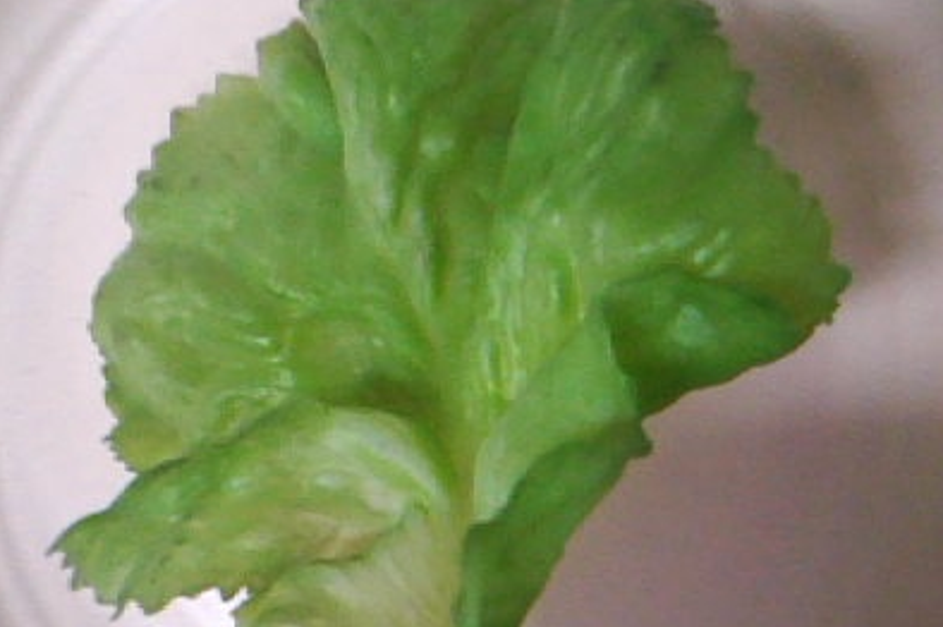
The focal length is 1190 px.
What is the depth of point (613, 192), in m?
0.133
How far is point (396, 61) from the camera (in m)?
0.142
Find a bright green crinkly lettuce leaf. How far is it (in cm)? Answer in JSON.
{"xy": [484, 223], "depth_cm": 13.8}
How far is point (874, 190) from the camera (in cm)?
17.6
